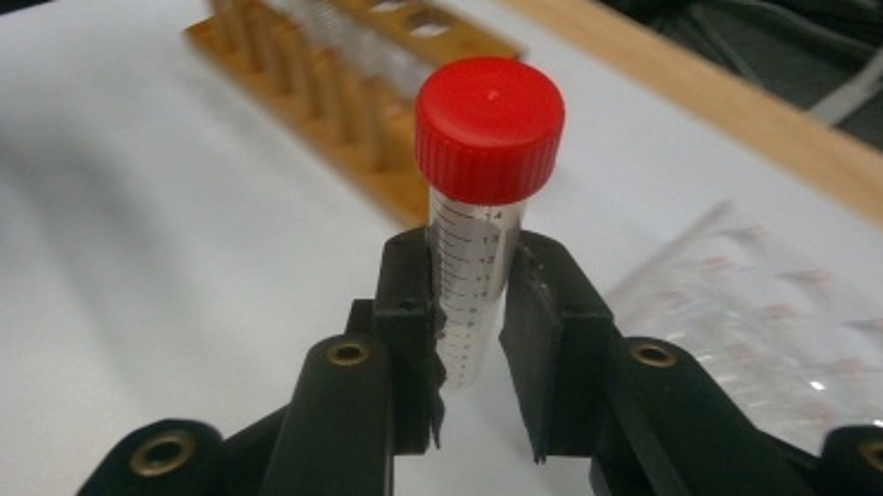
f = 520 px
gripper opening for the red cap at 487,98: 1.6 centimetres.
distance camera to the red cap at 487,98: 5.8 centimetres.
